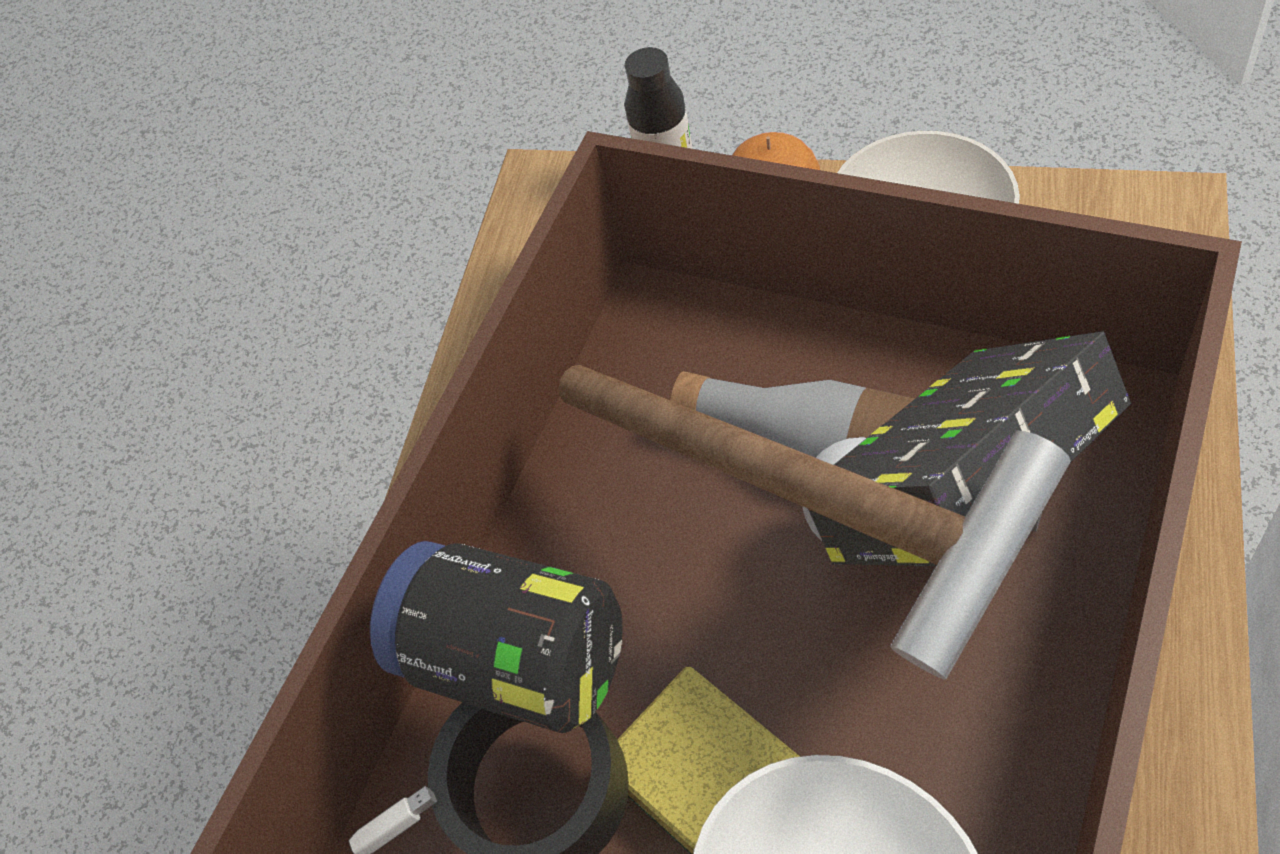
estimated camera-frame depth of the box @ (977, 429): 616 millimeters
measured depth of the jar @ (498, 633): 605 millimeters
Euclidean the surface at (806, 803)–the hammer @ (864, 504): 145 millimeters
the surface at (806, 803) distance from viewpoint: 606 millimeters
